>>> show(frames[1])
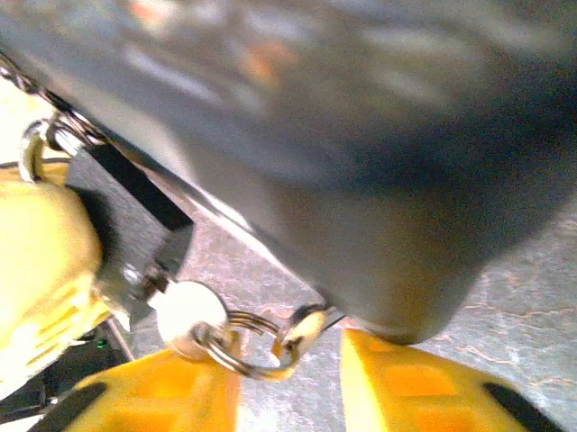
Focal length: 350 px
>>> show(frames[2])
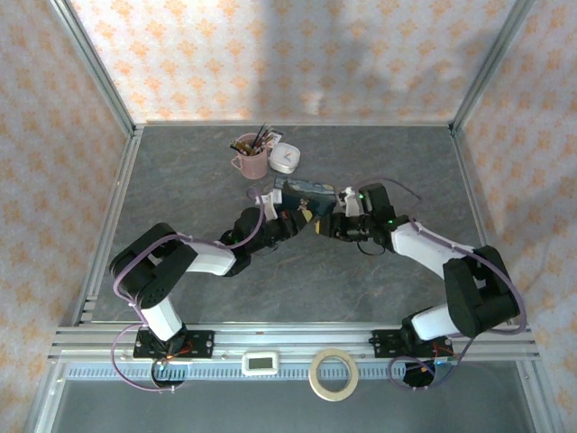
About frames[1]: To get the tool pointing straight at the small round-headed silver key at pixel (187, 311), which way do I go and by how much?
0.022 m to the left, then 0.021 m up

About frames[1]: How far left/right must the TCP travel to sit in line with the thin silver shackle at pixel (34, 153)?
0.059 m to the left

